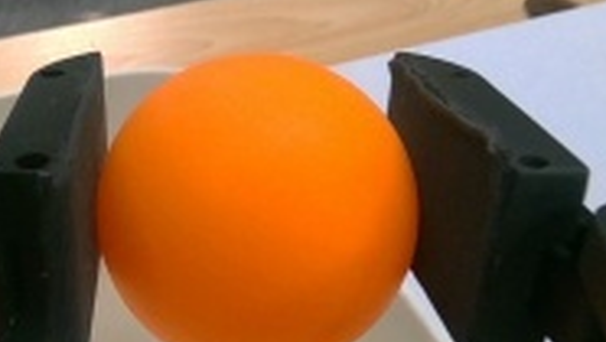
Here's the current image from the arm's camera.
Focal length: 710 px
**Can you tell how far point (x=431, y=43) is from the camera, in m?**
About 0.459 meters

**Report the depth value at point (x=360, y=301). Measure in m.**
About 0.095 meters

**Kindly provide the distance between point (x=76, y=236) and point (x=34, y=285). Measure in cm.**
About 0.8 centimeters

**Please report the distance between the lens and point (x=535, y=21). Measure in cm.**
About 49.4 centimeters

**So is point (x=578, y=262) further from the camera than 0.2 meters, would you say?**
No

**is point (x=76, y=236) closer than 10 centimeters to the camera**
Yes

